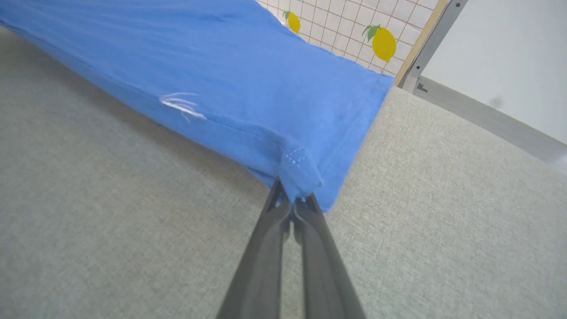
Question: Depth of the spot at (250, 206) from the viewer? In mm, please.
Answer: 160 millimeters

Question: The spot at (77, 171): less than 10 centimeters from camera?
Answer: nope

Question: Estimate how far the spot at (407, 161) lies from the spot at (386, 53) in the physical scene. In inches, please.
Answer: 26.2 inches

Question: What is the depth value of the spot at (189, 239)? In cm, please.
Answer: 14.4 centimeters

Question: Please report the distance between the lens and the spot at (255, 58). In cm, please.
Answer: 25.8 centimeters

